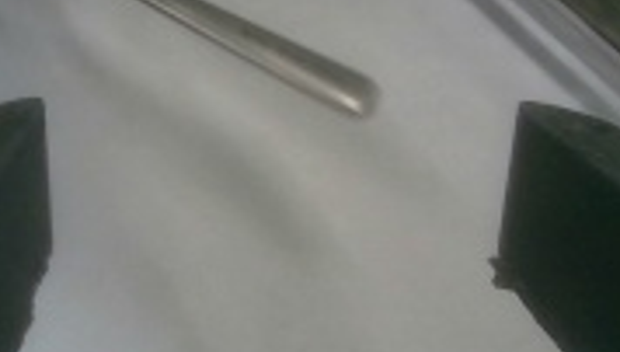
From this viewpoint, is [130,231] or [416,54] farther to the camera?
[416,54]

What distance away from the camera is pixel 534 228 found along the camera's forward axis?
99 mm

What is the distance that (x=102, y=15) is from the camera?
0.794 ft

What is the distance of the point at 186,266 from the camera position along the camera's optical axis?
201mm

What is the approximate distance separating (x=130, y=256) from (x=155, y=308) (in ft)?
0.053

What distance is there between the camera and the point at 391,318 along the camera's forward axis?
0.201 m

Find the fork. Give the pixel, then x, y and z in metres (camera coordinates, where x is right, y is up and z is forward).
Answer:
(168,8), at (-0.039, 0.046, 0.203)

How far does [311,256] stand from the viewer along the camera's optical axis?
0.679 feet

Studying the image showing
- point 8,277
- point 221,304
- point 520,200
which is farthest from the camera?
point 221,304

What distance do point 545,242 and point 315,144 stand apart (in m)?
0.132

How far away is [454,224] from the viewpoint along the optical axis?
0.217 m

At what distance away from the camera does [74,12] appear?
242mm

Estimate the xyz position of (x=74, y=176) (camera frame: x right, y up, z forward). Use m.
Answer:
(-0.067, 0.000, 0.210)

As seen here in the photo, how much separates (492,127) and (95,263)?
123mm

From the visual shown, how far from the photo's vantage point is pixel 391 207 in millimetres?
217

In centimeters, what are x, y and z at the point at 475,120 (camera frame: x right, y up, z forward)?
(4.9, 1.7, 23.7)

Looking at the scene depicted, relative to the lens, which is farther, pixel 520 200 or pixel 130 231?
pixel 130 231
